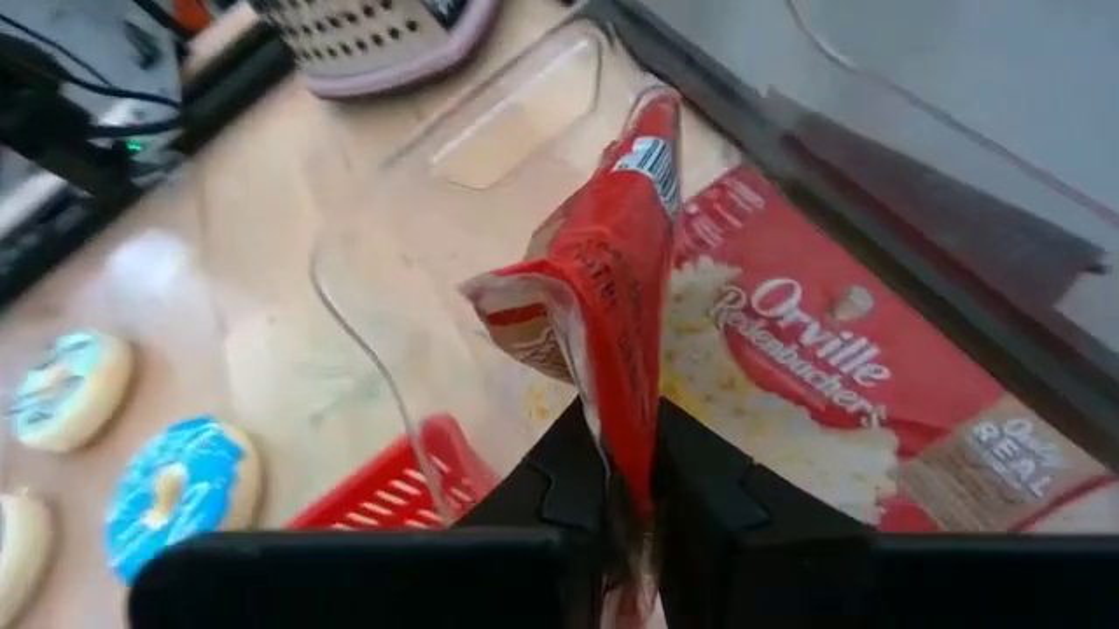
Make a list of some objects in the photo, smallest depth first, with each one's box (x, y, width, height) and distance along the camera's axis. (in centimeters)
- red plastic basket: [288, 414, 209, 117]; 20.5 cm
- clear plastic bin: [617, 0, 502, 388]; 21.4 cm
- blue frosted donut: [105, 416, 156, 168]; 27.1 cm
- clear plastic bin: [313, 19, 425, 458]; 32.3 cm
- grater: [252, 0, 248, 98]; 36.1 cm
- clear plastic bin: [0, 187, 236, 440]; 42.3 cm

